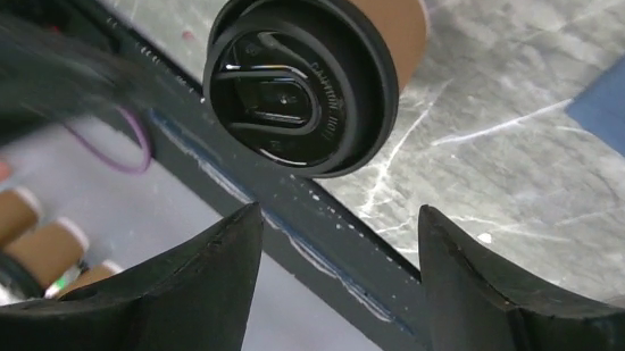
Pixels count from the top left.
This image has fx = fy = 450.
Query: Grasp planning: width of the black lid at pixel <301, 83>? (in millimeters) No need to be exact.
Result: About 88 mm.
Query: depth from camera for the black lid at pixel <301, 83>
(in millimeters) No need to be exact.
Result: 173 mm, roughly.
